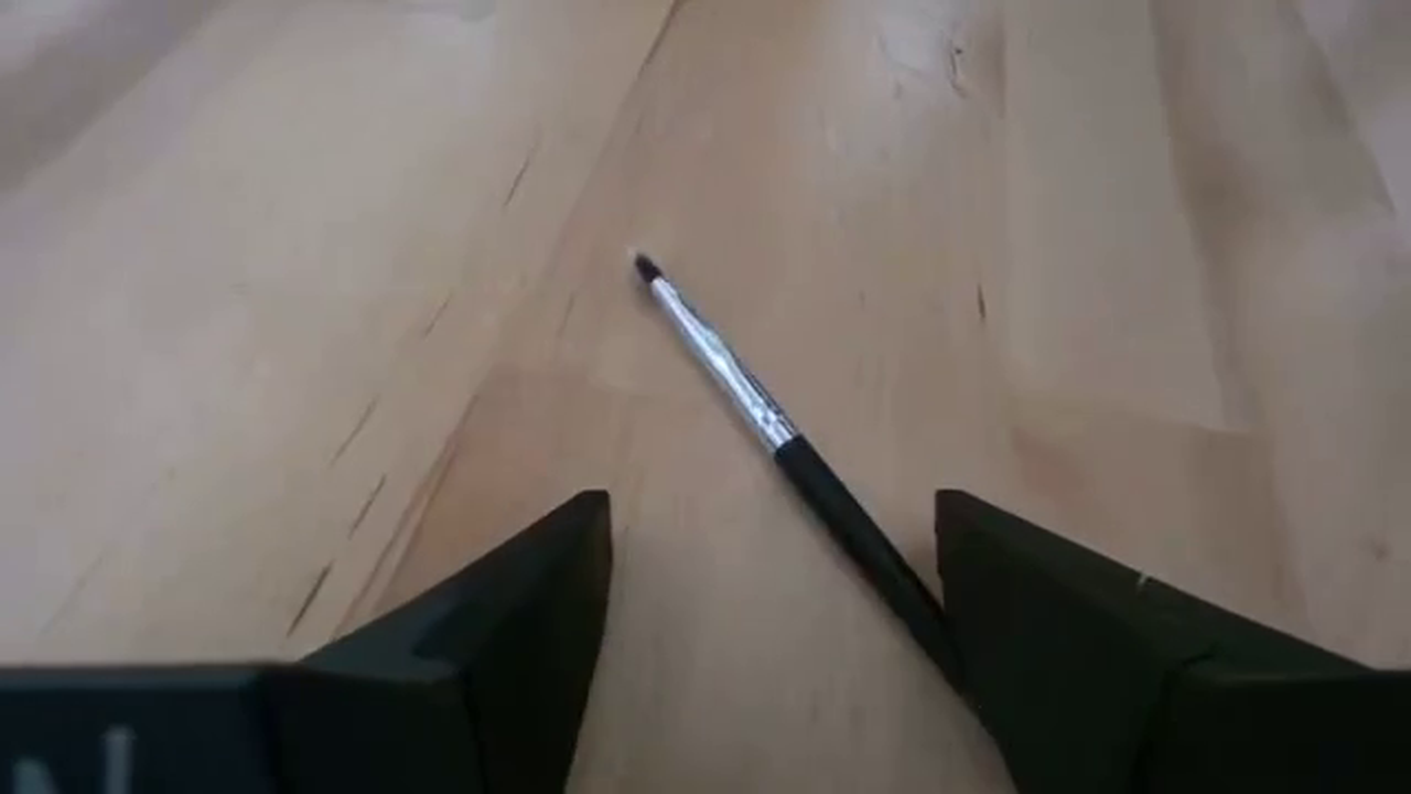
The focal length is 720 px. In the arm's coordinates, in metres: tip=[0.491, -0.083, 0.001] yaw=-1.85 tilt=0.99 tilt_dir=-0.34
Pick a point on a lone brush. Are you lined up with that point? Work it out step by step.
Lone brush: at (777, 433)
Where the gripper would land if it went straight down: (775, 534)
Error right in the picture ≈ 0.000 m
Error up in the picture ≈ 0.018 m
Picture right, in the arm's axes = (cos(yaw), sin(yaw)) = (cos(-1.85), sin(-1.85)) = (-0.276, -0.961)
Picture up, in the arm's axes = (-sin(yaw), cos(yaw)) = (0.961, -0.276)
Move = error right × picture right + error up × picture up = 0.000 × (-0.276, -0.961) + 0.018 × (0.961, -0.276) = (0.017, -0.005) m
Goal = tip + move = (0.491, -0.083) + (0.017, -0.005) = (0.508, -0.088) m
Length of the move = √(0.017² + (-0.005)²) = 0.018 m
Lined up (within 0.02 m)? 0.018 < 0.02, so yes
